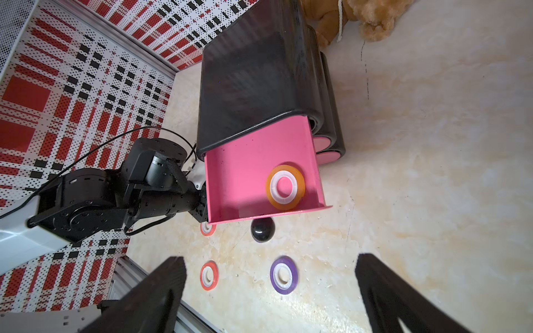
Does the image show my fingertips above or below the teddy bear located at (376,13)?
The fingertips appear below the teddy bear located at (376,13) in the image.
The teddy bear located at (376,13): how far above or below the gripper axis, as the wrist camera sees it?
Around 0.16 m up, I think.
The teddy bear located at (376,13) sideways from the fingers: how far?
Something like 0.19 m to the right.
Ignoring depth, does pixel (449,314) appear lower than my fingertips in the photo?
Yes.
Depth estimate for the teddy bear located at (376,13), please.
The camera is 0.32 m from the teddy bear located at (376,13).
